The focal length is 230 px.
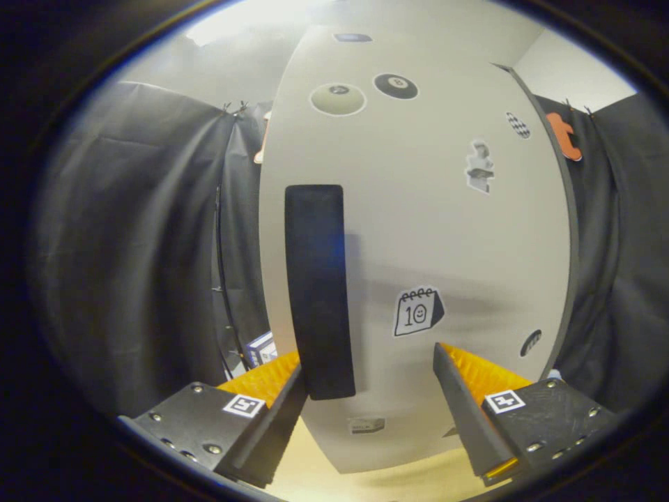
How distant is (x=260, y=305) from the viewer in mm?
824

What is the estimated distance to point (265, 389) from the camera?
0.089 meters

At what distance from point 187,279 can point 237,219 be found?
33.0cm

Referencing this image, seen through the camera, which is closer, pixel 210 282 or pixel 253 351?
pixel 253 351

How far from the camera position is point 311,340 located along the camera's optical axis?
0.359 feet

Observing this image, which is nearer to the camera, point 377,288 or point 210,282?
point 377,288

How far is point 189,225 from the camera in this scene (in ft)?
2.468

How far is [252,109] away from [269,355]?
1154 millimetres

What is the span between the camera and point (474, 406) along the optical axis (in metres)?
0.060

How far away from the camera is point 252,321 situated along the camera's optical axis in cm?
83.1

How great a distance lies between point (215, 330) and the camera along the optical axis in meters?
0.802

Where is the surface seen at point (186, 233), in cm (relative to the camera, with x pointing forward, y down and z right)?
(74.4, -8.3, -57.7)

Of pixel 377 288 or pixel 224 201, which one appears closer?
pixel 377 288

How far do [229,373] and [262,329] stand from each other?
347 mm

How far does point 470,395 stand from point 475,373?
2.5 centimetres

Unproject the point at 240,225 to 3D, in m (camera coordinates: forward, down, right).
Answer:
(0.833, -0.113, -0.367)

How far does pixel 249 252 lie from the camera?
2.715 ft
